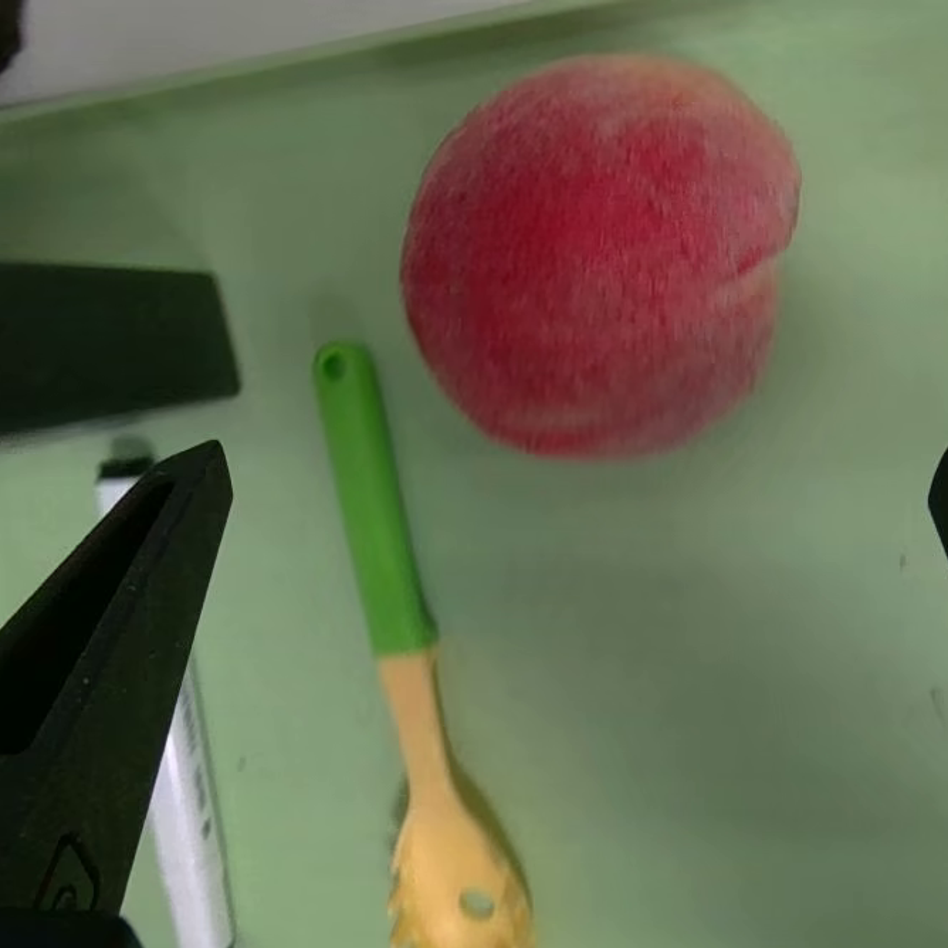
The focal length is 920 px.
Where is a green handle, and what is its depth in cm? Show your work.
Position in the image: (405, 633)
Endpoints: (335, 343), (407, 651)
Size in the image = √((407 − 335)² + (651 − 343)²) = 316 px
Real size ≈ 7.6 cm
Distance = focal length × real size ÷ size in the image = 920 × 7.6 ÷ 316 = 22.1 cm
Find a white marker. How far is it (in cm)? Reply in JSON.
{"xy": [183, 813], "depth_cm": 25.8}
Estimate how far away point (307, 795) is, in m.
0.259
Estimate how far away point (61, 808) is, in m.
0.073
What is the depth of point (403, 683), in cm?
22.7
